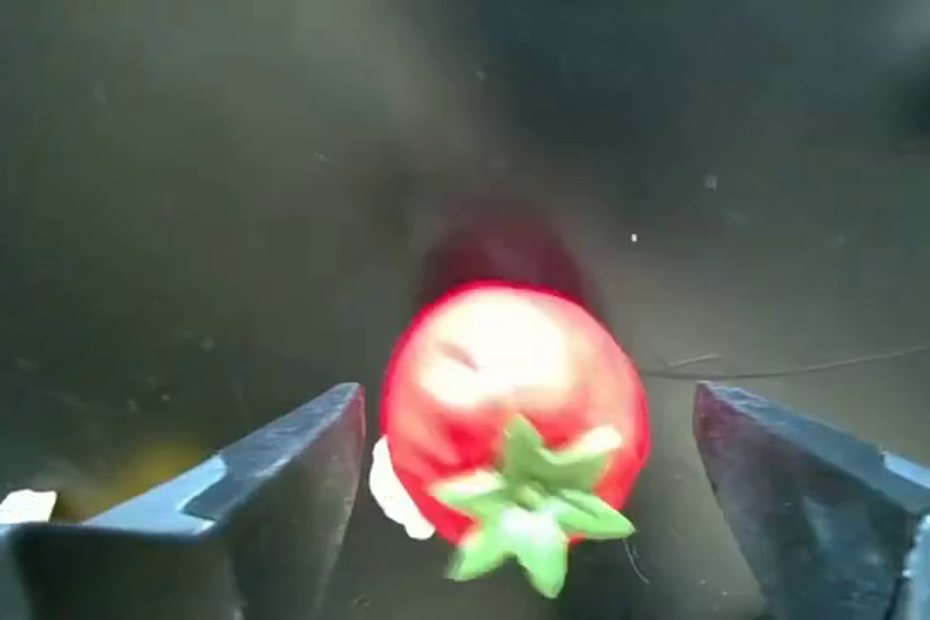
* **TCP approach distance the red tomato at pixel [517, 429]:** 0.8 cm.
